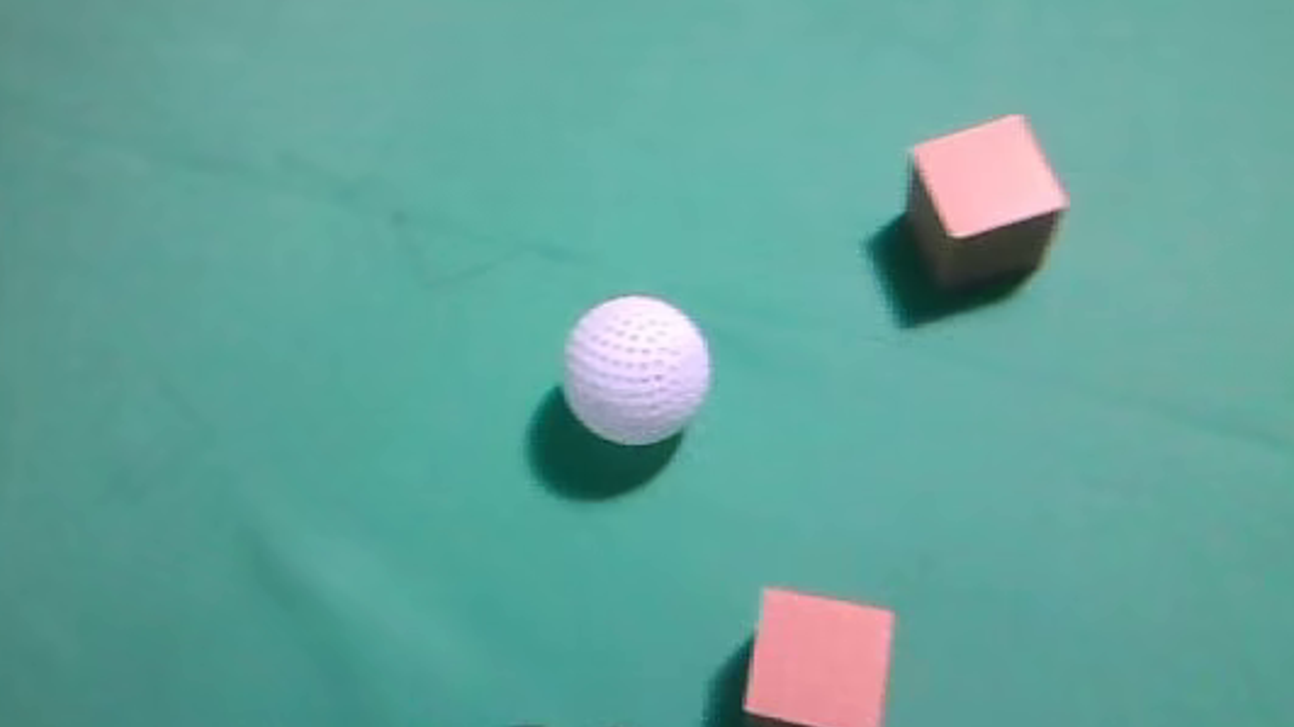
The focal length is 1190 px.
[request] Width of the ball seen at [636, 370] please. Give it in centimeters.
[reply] about 4 cm
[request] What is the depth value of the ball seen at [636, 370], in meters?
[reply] about 0.31 m
